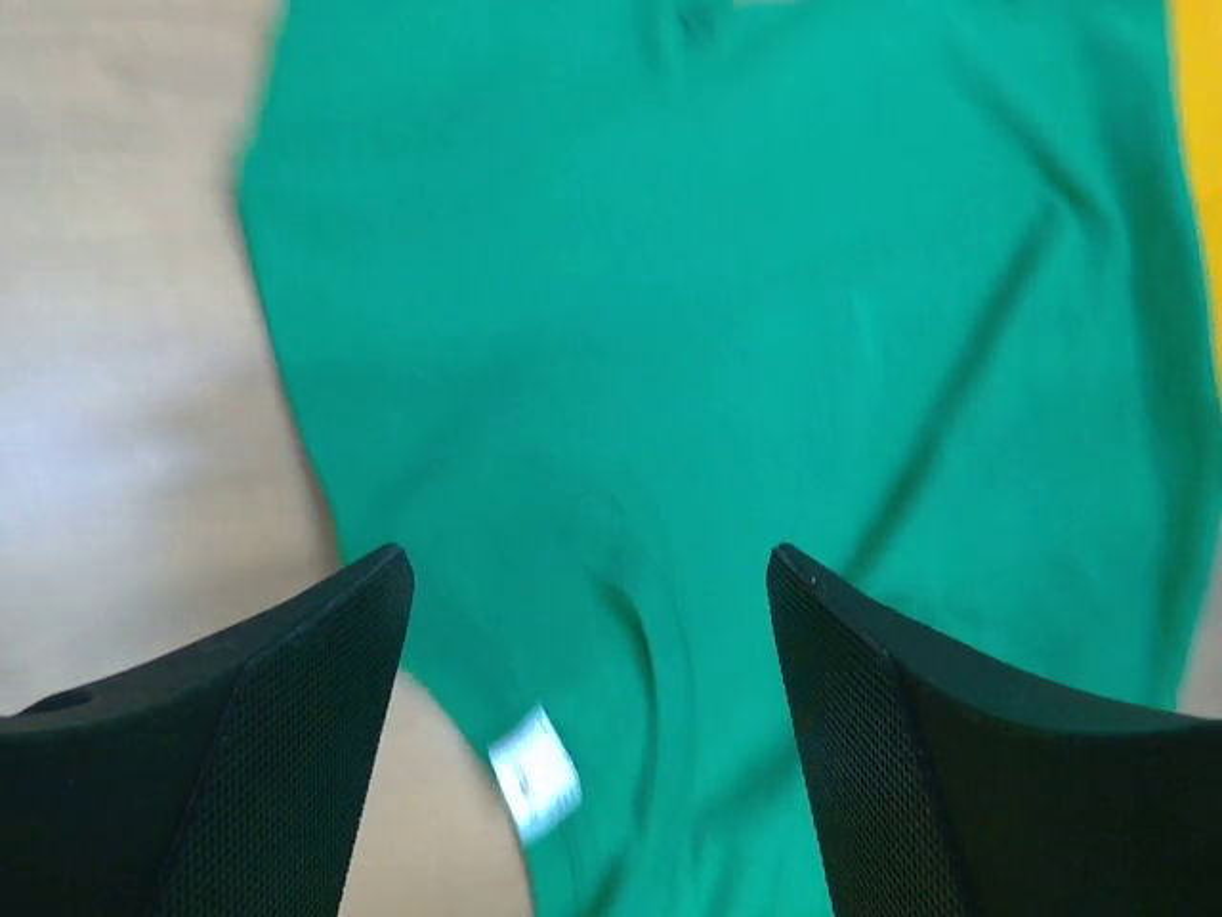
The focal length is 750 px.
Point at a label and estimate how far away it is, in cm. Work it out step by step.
Pixel: (535, 774)
Opposite edges: (502, 792), (573, 764)
Apparent span = √((573 − 502)² + (792 − 764)²) = 76 px
Actual span ≈ 2.9 cm
Distance from the camera = focal length × actual span / apparent span = 750 × 2.9 / 76 = 28.6 cm
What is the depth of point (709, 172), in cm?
31.5
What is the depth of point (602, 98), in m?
0.29
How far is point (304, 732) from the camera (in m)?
0.10
